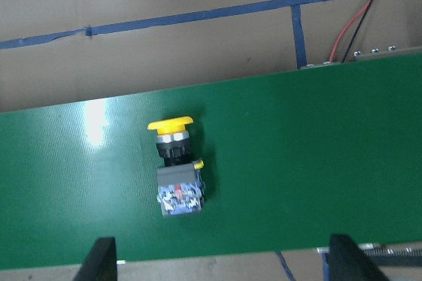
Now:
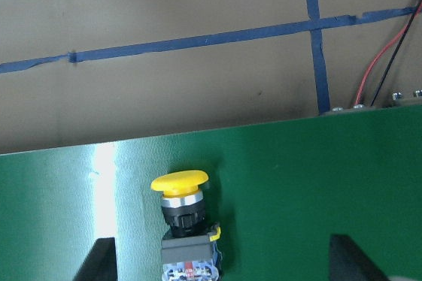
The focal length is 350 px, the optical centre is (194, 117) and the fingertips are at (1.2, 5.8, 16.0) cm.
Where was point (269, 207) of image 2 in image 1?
[244, 145]
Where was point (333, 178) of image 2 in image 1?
[300, 120]
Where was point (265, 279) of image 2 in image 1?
[240, 203]
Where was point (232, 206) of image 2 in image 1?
[212, 146]
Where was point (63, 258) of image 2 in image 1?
[74, 191]
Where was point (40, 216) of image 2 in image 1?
[56, 158]
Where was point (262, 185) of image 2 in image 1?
[238, 129]
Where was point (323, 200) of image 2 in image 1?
[290, 139]
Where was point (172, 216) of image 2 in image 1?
[165, 148]
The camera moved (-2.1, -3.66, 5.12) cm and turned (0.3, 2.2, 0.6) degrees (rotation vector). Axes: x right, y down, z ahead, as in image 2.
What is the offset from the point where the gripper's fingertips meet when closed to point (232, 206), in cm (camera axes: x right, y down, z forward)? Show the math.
Match in image 1: (212, 146)
Lens distortion: small
With the camera's turn undone = (212, 146) rotated by (-0.3, -2.2, -0.6) degrees = (199, 148)
Shift in y = 148 − 206 = -58 px
Pixels from centre = 148 − 117 = 31 px
Depth = (focal length × move down − pixels from centre × move ahead) / shift = (350 × (-3.66) − 31 × 5.12) / (-58) = (-1281 − 158.72) / (-58) = -1439.72 / (-58) = 24.8 cm
Right of the camera = (x − centre x) × depth / focal length = (232 − 194) × 24.8 / 350 = 2.7 cm
Down from the camera = (y − centre y) × depth / focal length = (206 − 117) × 24.8 / 350 = 6.3 cm
From the fingertips = (right, down, depth) − fingertips = (2.7, 6.3, 24.8) − (1.2, 5.8, 16.0) = (1.5, 0.5, 8.8) cm
If I closed now, would that point be between the fingertips? no
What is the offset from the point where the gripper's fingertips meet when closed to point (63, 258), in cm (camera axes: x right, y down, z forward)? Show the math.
Match in image 1: (74, 191)
Lens distortion: small
With the camera's turn undone = (74, 191) rotated by (-0.3, -2.2, -0.6) degrees = (59, 195)
Shift in y = 195 − 258 = -63 px
Pixels from centre = 195 − 117 = 78 px
Depth = (focal length × move down − pixels from centre × move ahead) / shift = (350 × (-3.66) − 78 × 5.12) / (-63) = (-1281 − 399.36) / (-63) = -1680.36 / (-63) = 26.7 cm
Right of the camera = (x − centre x) × depth / focal length = (63 − 194) × 26.7 / 350 = -10.0 cm
Down from the camera = (y − centre y) × depth / focal length = (258 − 117) × 26.7 / 350 = 10.8 cm
From the fingertips = (right, down, depth) − fingertips = (-10.0, 10.8, 26.7) − (1.2, 5.8, 16.0) = (-11.2, 5.0, 10.7) cm
If I closed now, would that point be between the fingertips? no
